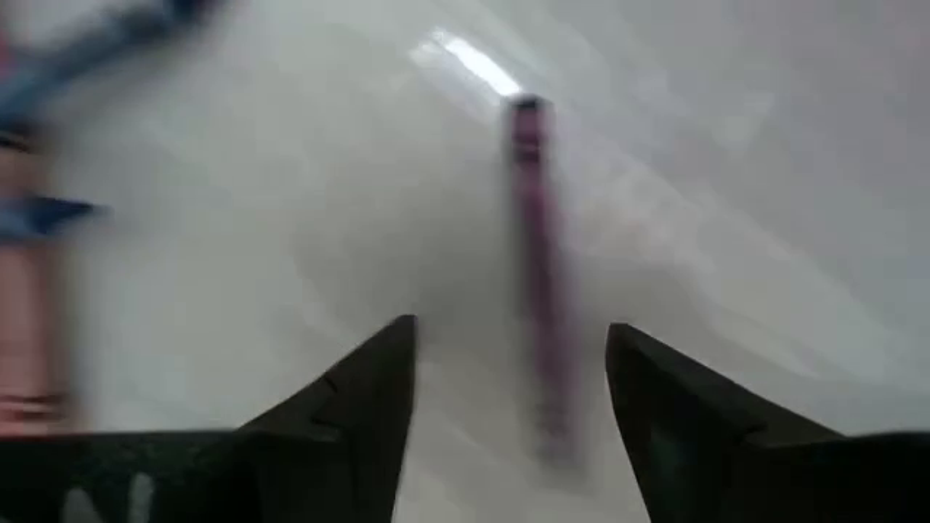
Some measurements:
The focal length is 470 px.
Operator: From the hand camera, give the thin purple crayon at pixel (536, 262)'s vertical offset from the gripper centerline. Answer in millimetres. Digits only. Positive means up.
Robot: +22
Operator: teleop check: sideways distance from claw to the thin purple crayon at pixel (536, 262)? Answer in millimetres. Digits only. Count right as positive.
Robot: +4
